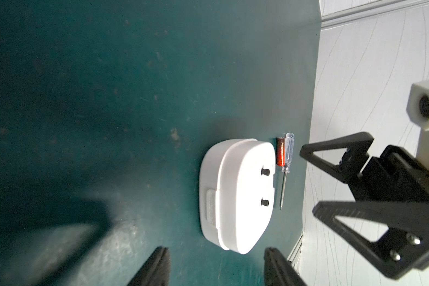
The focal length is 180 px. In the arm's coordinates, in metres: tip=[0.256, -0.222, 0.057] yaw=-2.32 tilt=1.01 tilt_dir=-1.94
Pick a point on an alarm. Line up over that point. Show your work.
Alarm: at (238, 194)
Going straight down, the gripper lands at: (158, 230)
Offset right in the image ≈ 0.047 m
Offset up in the image ≈ 0.016 m
Image right, in the arm's axes = (cos(yaw), sin(yaw)) = (cos(-2.32), sin(-2.32)) = (-0.681, -0.732)
Image up, in the arm's axes = (-sin(yaw), cos(yaw)) = (0.732, -0.681)
Move = offset right × image right + offset up × image up = 0.047 × (-0.681, -0.732) + 0.016 × (0.732, -0.681) = (-0.020, -0.045) m
Target = tip + move = (0.256, -0.222) + (-0.020, -0.045) = (0.236, -0.267) m
Length of the move = √((-0.020)² + (-0.045)²) = 0.049 m
Lined up before the move (within 0.02 m)? 0.049 ≥ 0.02, so no
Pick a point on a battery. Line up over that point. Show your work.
Battery: at (281, 152)
Going straight down, the gripper lands at: (158, 230)
Offset right in the image ≈ 0.256 m
Offset up in the image ≈ 0.018 m
Image right, in the arm's axes = (cos(yaw), sin(yaw)) = (cos(-2.32), sin(-2.32)) = (-0.681, -0.732)
Image up, in the arm's axes = (-sin(yaw), cos(yaw)) = (0.732, -0.681)
Move = offset right × image right + offset up × image up = 0.256 × (-0.681, -0.732) + 0.018 × (0.732, -0.681) = (-0.161, -0.200) m
Target = tip + move = (0.256, -0.222) + (-0.161, -0.200) = (0.095, -0.422) m
Length of the move = √((-0.161)² + (-0.200)²) = 0.257 m
Lined up before the move (within 0.02 m)? 0.257 ≥ 0.02, so no
